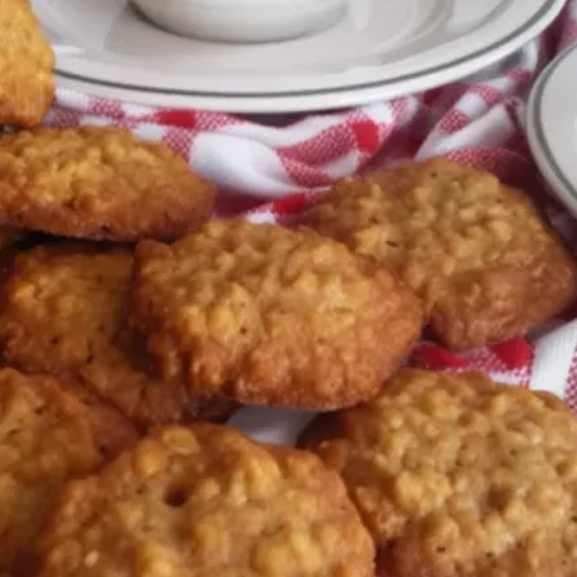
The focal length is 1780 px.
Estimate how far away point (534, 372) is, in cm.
44.5
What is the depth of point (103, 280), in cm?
44.9
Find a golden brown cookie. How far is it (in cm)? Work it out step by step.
Location: (272, 317)
Edges: (134, 291), (413, 339)
Apparent size = √((413 - 134)² + (339 - 291)²) = 283 px
Real size ≈ 6.7 cm
Depth = focal length · real size / apparent size = 1780 · 6.7 / 283 = 42.1 cm
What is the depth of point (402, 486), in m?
0.397
